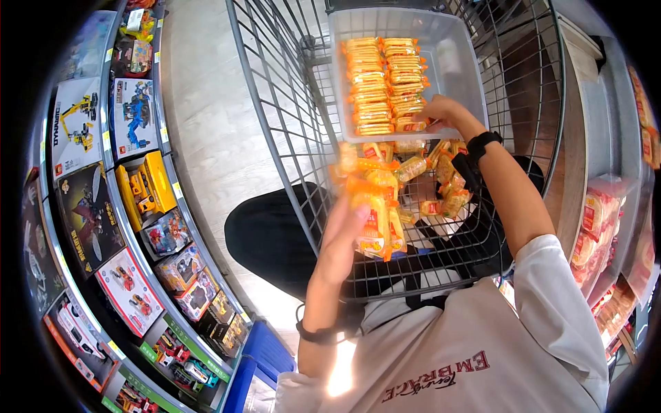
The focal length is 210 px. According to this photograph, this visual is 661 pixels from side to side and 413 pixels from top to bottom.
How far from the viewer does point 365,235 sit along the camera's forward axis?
23.7 centimetres

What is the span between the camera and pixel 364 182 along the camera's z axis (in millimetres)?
226

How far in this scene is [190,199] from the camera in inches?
40.52

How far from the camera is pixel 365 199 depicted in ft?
0.694

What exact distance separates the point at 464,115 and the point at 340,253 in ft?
0.986

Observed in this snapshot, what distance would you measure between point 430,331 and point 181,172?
1409 mm

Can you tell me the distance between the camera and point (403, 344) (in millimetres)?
295

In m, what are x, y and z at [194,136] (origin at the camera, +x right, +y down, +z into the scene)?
(-0.835, -0.438, 0.892)

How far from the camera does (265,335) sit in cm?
129.0

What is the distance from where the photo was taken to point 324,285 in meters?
0.244

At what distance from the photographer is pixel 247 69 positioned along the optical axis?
0.492ft

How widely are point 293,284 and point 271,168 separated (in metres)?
0.780

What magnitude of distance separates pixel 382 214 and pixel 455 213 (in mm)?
350

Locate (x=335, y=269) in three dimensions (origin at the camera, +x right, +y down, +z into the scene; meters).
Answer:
(-0.011, 0.056, 0.222)

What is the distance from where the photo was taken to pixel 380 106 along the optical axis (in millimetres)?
434

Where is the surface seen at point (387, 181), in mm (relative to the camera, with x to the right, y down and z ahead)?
(49, -41, 245)
